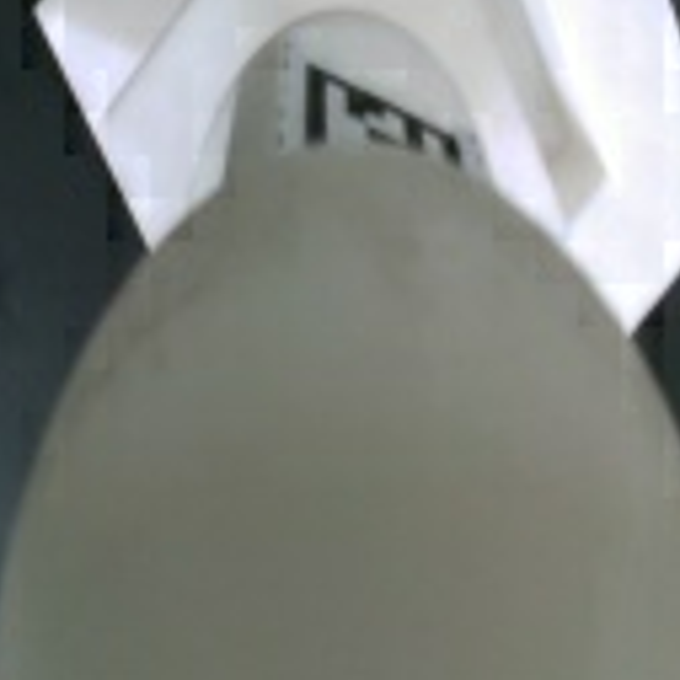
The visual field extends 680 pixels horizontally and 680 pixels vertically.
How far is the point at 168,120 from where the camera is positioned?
0.14 meters

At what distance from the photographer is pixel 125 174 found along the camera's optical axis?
0.445 ft

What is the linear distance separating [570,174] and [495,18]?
0.03 metres

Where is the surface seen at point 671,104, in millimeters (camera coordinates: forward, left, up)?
(180, -69, 28)

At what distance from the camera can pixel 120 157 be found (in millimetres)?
135

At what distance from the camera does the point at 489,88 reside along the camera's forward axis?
0.14 metres

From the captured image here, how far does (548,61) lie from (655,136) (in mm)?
24

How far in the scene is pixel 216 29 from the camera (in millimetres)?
133

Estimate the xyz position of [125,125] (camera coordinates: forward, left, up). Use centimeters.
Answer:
(13.4, 3.5, 1.9)

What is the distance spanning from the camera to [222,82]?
0.14 metres

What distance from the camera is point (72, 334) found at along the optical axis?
0.662 ft

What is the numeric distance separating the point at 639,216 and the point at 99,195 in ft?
0.40

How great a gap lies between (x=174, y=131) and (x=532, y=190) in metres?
0.06

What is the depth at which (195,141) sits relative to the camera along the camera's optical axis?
0.14 metres

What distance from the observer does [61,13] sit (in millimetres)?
180

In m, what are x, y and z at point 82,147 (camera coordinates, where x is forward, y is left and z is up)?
(0.194, 0.060, 0.025)
